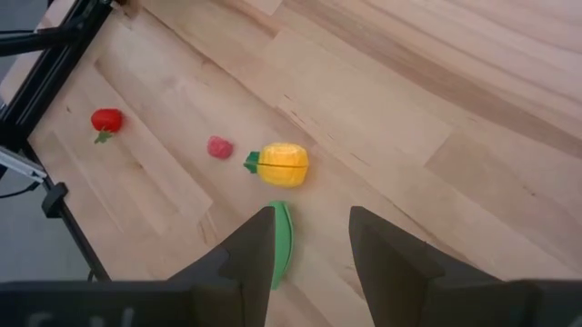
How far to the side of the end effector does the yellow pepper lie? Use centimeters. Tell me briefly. Approximately 2.0 centimetres left.
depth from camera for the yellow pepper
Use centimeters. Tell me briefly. About 30.2 centimetres.
